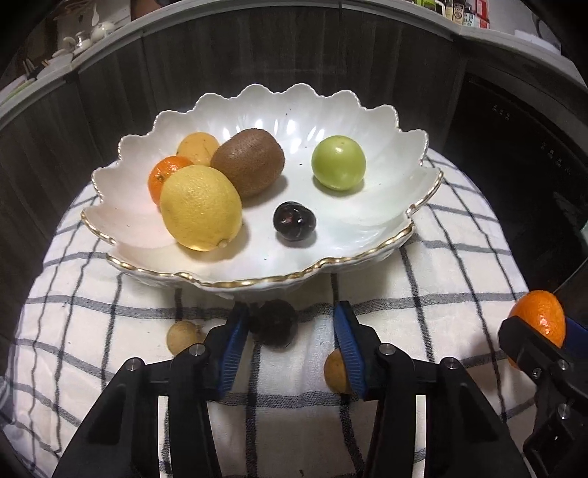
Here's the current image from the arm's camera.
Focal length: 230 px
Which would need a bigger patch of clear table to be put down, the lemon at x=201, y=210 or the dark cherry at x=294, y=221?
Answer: the lemon
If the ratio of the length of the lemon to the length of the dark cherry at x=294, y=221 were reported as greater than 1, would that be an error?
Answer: no
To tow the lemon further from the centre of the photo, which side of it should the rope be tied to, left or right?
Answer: left
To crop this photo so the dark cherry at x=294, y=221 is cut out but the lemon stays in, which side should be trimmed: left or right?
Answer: right
